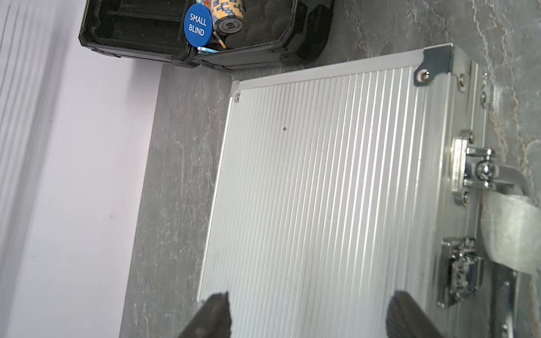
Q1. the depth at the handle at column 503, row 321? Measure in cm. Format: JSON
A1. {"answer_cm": 16.0}

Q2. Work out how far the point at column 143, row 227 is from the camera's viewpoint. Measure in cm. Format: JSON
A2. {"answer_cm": 61.5}

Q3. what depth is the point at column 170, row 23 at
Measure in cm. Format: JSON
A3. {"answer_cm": 47.0}

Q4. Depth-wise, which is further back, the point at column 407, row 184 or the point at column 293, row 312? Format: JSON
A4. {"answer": "point at column 293, row 312"}

